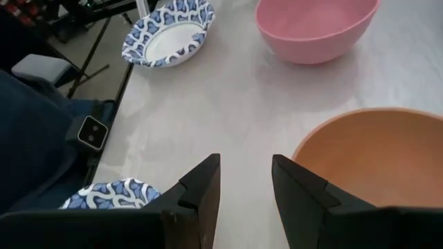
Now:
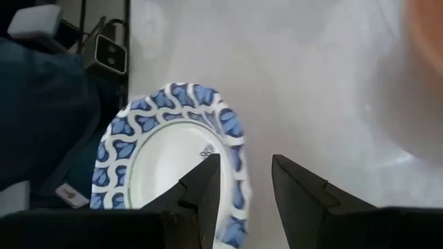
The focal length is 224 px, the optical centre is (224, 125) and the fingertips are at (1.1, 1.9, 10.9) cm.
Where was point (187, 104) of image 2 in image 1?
[140, 198]
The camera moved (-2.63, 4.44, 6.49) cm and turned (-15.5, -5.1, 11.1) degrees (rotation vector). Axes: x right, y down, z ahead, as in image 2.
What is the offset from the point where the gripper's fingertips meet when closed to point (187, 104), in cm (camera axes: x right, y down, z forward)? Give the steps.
Match in image 1: (140, 198)
Lens distortion: small
Corrected for the turn = (140, 198) rotated by (15.5, 5.1, -11.1) degrees = (175, 146)
Disparity in y = 146 - 104 = 42 px
Pixels from centre = 146 - 125 = 21 px
Depth = (focal length * move down - pixels from centre * move ahead) / disparity = (224 * 4.44 - 21 * 6.49) / 42 = (994.56 - 136.29) / 42 = 858.27 / 42 = 20.4 cm
Right of the camera = (x - centre x) * depth / focal length = (187 - 224) * 20.4 / 224 = -3.4 cm
Down from the camera = (y - centre y) * depth / focal length = (104 - 125) * 20.4 / 224 = -1.9 cm
From the fingertips = (right, down, depth) - fingertips = (-3.4, -1.9, 20.4) - (1.1, 1.9, 10.9) = (-4.5, -3.8, 9.5) cm
Would closing now pinch that exact spot? no
